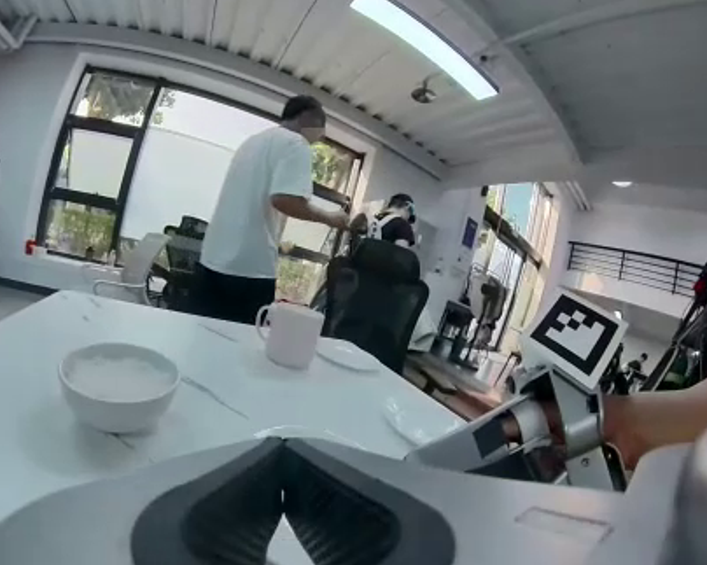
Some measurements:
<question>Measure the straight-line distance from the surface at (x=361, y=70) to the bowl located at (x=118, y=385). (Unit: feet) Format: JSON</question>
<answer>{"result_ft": 10.2}</answer>
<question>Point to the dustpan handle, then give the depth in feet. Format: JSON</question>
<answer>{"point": null, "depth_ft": null}</answer>
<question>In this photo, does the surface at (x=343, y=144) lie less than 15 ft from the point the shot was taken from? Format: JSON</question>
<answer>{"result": true}</answer>
